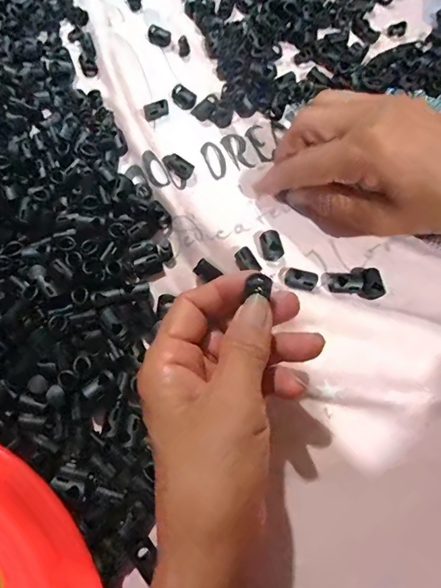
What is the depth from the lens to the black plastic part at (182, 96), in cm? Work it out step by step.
Edges: (172, 90), (194, 105)
Actual span across the view ≈ 2.2 cm
Apparent span = sqrt((194 - 172)^2 + (105 - 90)^2) = 27 px
Focal length ≈ 390 px
Depth = focal length * actual span / apparent span = 390 * 2.2 / 27 = 31.8 cm
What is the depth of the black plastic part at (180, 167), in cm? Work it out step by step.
Edges: (164, 155), (191, 176)
Actual span across the view ≈ 2.6 cm
Apparent span = sqrt((191 - 164)^2 + (176 - 155)^2) = 34 px
Depth = focal length * actual span / apparent span = 390 * 2.6 / 34 = 29.8 cm
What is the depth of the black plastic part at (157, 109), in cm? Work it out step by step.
Edges: (143, 115), (168, 106)
Actual span across the view ≈ 2.2 cm
Apparent span = sqrt((168 - 143)^2 + (115 - 106)^2) = 27 px
Depth = focal length * actual span / apparent span = 390 * 2.2 / 27 = 31.8 cm
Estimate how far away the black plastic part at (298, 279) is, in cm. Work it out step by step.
Edges: (283, 276), (317, 284)
Actual span across the view ≈ 2.4 cm
Apparent span = sqrt((317 - 283)^2 + (284 - 276)^2) = 35 px
Depth = focal length * actual span / apparent span = 390 * 2.4 / 35 = 26.7 cm
